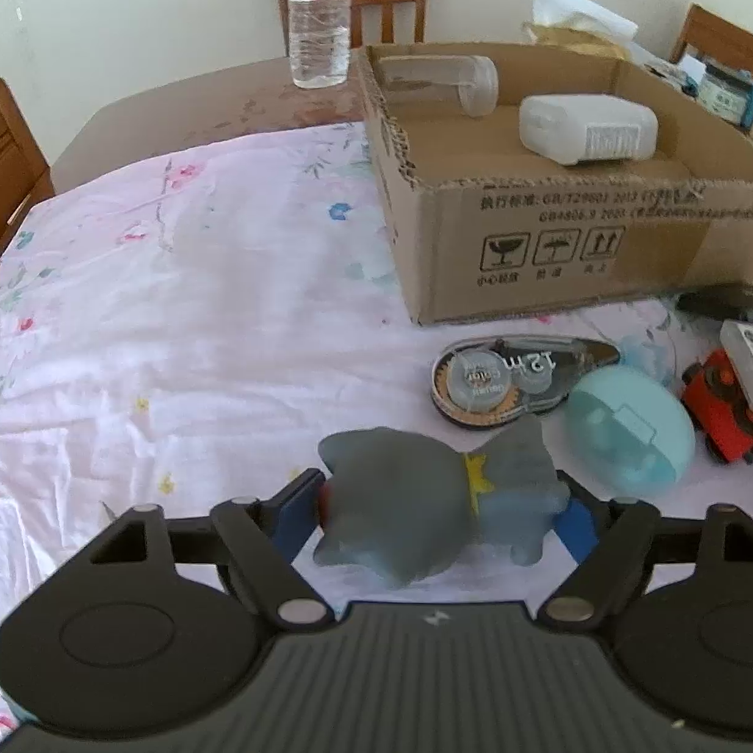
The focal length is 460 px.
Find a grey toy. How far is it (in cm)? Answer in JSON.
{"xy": [405, 500], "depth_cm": 12.4}
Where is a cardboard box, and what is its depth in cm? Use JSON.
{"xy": [493, 228], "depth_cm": 16.9}
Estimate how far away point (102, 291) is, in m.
0.21
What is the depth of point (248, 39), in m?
0.89
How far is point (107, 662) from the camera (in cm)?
3.8
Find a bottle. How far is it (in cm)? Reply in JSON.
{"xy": [313, 52], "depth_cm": 37.3}
